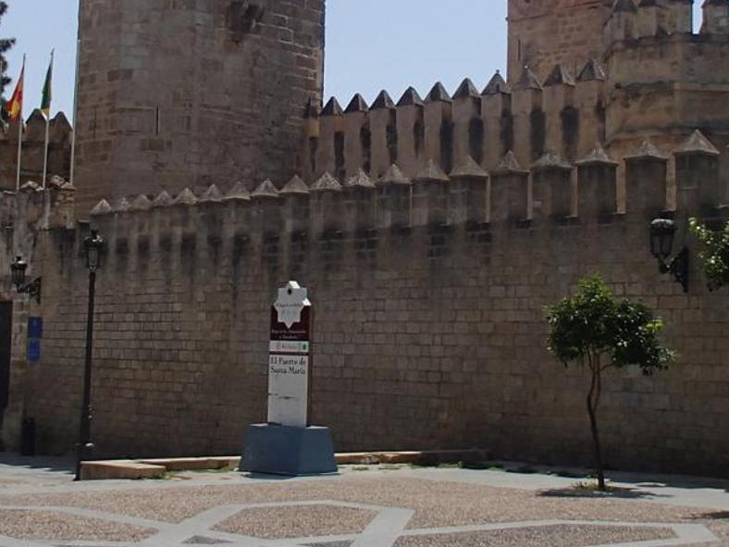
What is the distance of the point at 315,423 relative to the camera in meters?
21.3

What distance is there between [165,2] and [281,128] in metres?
3.35

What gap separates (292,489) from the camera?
14634 mm

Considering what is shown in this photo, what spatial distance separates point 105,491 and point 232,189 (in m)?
12.0

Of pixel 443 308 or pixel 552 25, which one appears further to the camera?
pixel 552 25

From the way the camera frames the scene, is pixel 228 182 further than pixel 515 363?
Yes

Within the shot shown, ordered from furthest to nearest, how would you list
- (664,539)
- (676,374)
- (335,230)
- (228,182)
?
(228,182)
(335,230)
(676,374)
(664,539)

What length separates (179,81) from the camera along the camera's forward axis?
27.2m

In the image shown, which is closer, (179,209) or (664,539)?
(664,539)

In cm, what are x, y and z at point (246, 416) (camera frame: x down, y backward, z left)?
(205, -2216, 171)

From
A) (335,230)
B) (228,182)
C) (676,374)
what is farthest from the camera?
(228,182)

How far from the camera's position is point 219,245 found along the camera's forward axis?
2299 centimetres

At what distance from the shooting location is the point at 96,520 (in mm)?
12006

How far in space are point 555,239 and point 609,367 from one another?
1.79m

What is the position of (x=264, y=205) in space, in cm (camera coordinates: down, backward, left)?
(-100, -2228, 149)

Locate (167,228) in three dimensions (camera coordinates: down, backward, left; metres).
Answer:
(-0.73, -23.99, 3.13)

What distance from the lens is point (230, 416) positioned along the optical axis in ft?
73.7

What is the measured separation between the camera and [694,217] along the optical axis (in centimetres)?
1630

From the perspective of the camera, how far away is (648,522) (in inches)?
478

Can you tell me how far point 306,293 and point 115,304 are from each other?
257 inches

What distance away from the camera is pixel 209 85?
27573 millimetres

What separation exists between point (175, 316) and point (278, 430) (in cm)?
791

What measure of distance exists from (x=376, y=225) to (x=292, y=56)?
9.15m
